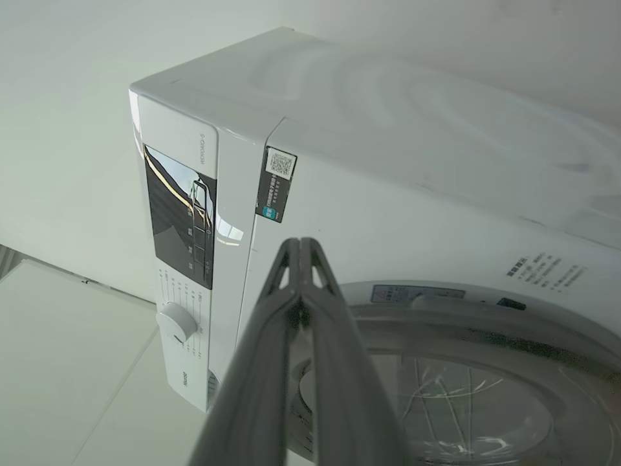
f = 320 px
Prompt: Quick one: pixel [498, 436] or pixel [405, 206], which is farther out from the camera?
A: pixel [405, 206]
B: pixel [498, 436]
Response: B: pixel [498, 436]

Prompt: What's the camera depth reading for pixel [340, 158]?
A: 0.25m
B: 0.44m
Response: A: 0.25m

Prompt: what is distance of pixel [524, 436] to the camera
A: 1.13m
B: 0.70m
C: 1.85m
D: 0.43m
Response: D: 0.43m

Prompt: I'd like the distance from the camera to pixel [386, 218].
A: 0.41m
B: 0.25m
Response: B: 0.25m

Prompt: Does the gap between the lens and pixel [187, 244] exceed 0.5m?
A: Yes
B: No
Response: B: No

